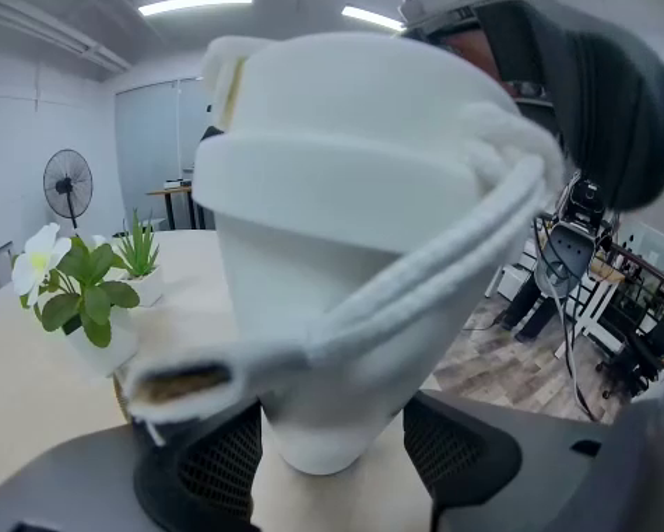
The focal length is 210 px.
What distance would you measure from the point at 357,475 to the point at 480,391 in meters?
1.39

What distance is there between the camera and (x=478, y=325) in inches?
62.14

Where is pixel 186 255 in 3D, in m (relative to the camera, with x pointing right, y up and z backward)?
(-0.307, 0.029, -0.400)

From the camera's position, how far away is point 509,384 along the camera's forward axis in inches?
40.01

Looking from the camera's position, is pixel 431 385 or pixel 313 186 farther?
pixel 431 385

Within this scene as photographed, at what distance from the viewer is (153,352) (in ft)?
0.58

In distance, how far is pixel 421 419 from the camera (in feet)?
0.21

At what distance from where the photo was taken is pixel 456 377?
1.09m

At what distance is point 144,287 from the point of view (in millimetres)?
226

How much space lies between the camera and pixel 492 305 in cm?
188.1

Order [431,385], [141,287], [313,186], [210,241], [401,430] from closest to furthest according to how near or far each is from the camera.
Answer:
[313,186], [401,430], [431,385], [141,287], [210,241]

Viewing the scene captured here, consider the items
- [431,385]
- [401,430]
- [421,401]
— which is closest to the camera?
[421,401]

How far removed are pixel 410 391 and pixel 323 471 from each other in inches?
3.87

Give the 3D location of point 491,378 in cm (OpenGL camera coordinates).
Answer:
(105.7, -71.1, -106.8)

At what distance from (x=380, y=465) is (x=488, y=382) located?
4.801 feet

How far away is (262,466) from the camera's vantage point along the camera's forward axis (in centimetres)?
10.4

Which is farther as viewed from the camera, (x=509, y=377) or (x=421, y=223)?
(x=509, y=377)

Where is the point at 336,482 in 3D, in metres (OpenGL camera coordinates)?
(0.003, -0.145, -0.100)

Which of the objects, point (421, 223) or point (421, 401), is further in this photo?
point (421, 401)

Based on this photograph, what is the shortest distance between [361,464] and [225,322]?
20.9cm

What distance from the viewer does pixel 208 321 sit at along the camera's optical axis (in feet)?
0.77

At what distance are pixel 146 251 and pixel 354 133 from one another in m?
0.33

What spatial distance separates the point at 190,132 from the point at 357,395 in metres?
3.74
